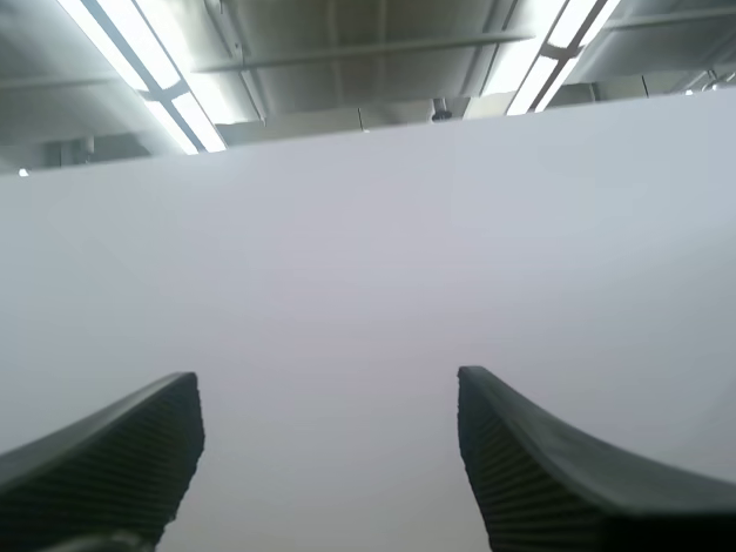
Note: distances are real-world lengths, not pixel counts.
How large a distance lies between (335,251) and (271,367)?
0.486ft

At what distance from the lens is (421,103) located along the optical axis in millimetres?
3112

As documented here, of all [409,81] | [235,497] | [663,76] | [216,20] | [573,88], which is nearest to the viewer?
[235,497]

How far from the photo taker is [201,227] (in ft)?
1.78

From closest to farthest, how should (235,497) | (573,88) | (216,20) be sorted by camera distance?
(235,497)
(216,20)
(573,88)

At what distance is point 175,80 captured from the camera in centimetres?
198.5

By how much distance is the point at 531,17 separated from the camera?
6.428ft

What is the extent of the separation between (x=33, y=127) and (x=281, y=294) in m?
2.65

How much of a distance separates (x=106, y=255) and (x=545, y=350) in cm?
52.4

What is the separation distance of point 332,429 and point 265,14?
1951 mm

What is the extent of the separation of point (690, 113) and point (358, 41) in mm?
1826

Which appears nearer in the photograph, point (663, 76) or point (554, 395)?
point (554, 395)

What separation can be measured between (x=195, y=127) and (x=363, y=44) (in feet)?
3.22

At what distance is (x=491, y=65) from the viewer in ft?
7.63

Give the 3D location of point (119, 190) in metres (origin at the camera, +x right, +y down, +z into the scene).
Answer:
(-0.297, -0.102, 0.548)

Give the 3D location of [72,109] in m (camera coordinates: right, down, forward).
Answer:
(-1.475, -0.829, 2.286)

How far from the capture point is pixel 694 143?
56.6 cm

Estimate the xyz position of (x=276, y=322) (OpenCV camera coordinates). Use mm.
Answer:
(-103, 52, 518)

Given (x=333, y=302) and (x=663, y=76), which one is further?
(x=663, y=76)

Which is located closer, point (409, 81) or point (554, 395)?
point (554, 395)

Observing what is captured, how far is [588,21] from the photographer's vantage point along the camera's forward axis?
1.79m

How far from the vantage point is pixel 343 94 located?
256.1 centimetres

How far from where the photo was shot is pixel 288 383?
50.9cm
